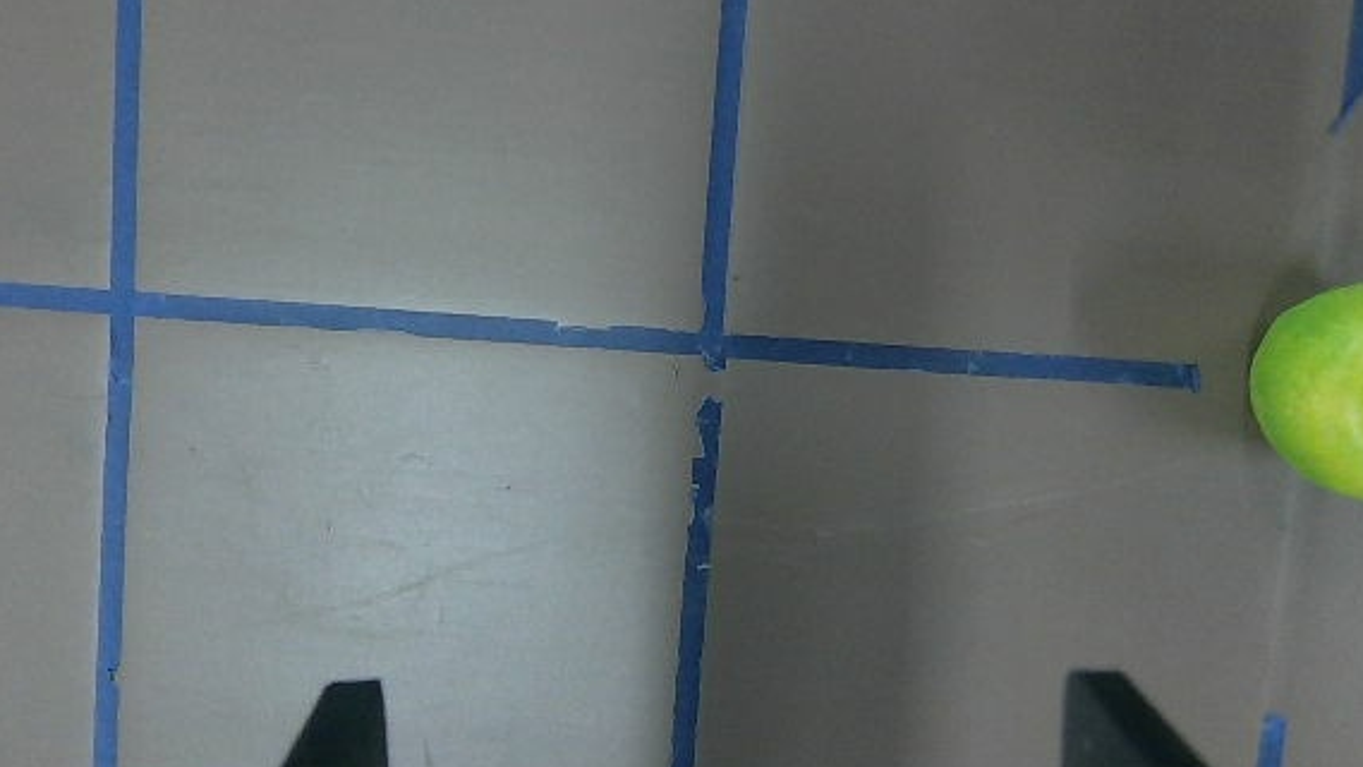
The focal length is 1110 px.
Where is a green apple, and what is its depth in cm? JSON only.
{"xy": [1321, 382], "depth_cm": 39.2}
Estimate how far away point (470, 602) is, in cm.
45.8
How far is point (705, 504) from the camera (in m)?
0.453
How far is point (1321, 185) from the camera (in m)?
0.436
